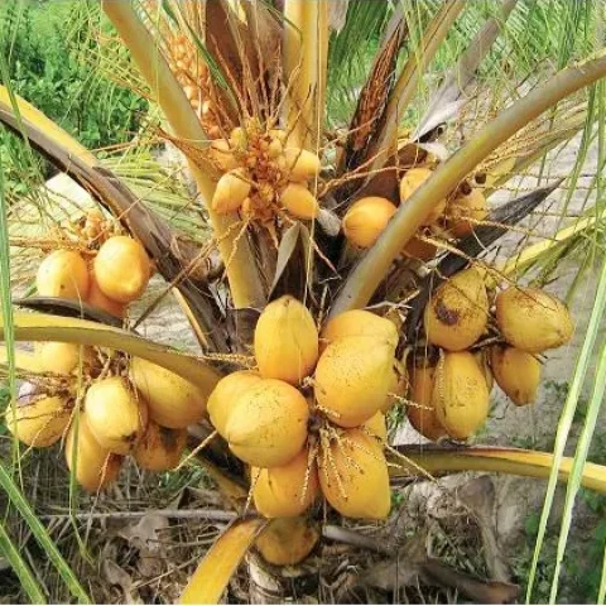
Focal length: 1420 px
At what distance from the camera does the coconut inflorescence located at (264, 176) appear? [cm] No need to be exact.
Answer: 320
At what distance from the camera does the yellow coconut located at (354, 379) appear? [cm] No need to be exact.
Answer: 304
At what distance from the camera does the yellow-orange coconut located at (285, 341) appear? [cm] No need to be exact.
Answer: 309
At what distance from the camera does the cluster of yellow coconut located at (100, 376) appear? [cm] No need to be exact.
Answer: 339
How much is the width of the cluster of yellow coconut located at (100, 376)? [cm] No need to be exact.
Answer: 44
